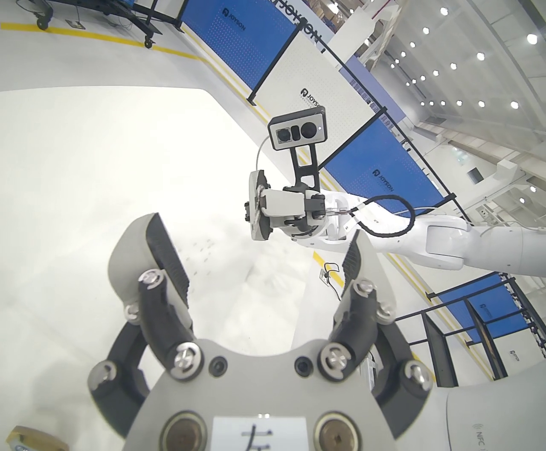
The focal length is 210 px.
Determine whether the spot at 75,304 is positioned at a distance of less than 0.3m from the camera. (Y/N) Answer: Y
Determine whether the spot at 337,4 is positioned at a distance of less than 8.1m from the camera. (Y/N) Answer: Y
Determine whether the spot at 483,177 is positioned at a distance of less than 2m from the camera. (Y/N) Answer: N
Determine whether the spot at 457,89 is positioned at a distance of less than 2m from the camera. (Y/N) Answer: N
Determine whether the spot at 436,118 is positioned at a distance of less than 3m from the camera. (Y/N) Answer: N
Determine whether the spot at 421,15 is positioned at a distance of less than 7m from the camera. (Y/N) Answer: Y
